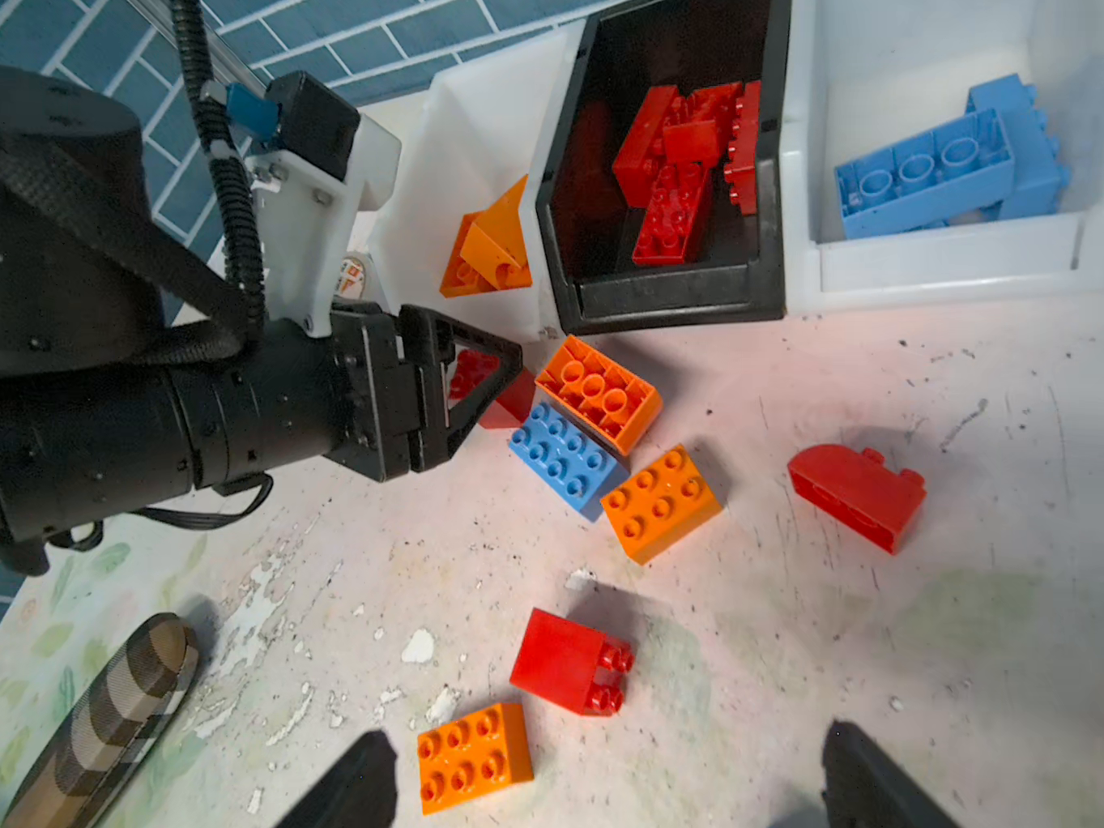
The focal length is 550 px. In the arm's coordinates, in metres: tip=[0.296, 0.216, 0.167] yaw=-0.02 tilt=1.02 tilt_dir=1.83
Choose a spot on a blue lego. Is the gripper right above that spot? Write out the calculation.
Blue lego: pixel (562, 454)
Going straight down, the gripper lands at: (756, 755)
Error right in the image ≈ -0.080 m
Error up in the image ≈ 0.130 m
Image right, in the arm's axes = (cos(yaw), sin(yaw)) = (cos(-0.02), sin(-0.02)) = (1.000, -0.020)
Image up, in the arm's axes = (-sin(yaw), cos(yaw)) = (0.020, 1.000)
Move = error right * image right + error up * image up = -0.080 * (1.000, -0.020) + 0.130 * (0.020, 1.000) = (-0.077, 0.132) m
Goal = tip + move = (0.296, 0.216) + (-0.077, 0.132) = (0.219, 0.348) m
Length of the move = sqrt((-0.077)^2 + 0.132^2) = 0.153 m
Lined up (within 0.02 m)? 0.153 >= 0.02, so no
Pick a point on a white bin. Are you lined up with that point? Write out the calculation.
White bin: pixel (918, 12)
Going straight down, the gripper lands at: (756, 755)
Error right in the image ≈ 0.135 m
Error up in the image ≈ 0.325 m
Image right, in the arm's axes = (cos(yaw), sin(yaw)) = (cos(-0.02), sin(-0.02)) = (1.000, -0.020)
Image up, in the arm's axes = (-sin(yaw), cos(yaw)) = (0.020, 1.000)
Move = error right * image right + error up * image up = 0.135 * (1.000, -0.020) + 0.325 * (0.020, 1.000) = (0.142, 0.322) m
Goal = tip + move = (0.296, 0.216) + (0.142, 0.322) = (0.438, 0.538) m
Length of the move = sqrt(0.142^2 + 0.322^2) = 0.352 m
Lined up (within 0.02 m)? 0.352 >= 0.02, so no
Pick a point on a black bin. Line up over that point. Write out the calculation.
Black bin: pixel (696, 36)
Going straight down, the gripper lands at: (756, 755)
Error right in the image ≈ 0.023 m, after correcting for the viewing angle (in raw pixels, the point is left of the landing spot)
Error up in the image ≈ 0.351 m
Image right, in the arm's axes = (cos(yaw), sin(yaw)) = (cos(-0.02), sin(-0.02)) = (1.000, -0.020)
Image up, in the arm's axes = (-sin(yaw), cos(yaw)) = (0.020, 1.000)
Move = error right * image right + error up * image up = 0.023 * (1.000, -0.020) + 0.351 * (0.020, 1.000) = (0.030, 0.351) m
Goal = tip + move = (0.296, 0.216) + (0.030, 0.351) = (0.326, 0.567) m
Length of the move = sqrt(0.030^2 + 0.351^2) = 0.352 m
Already lined up (within 0.02 m)? 0.352 >= 0.02, so no
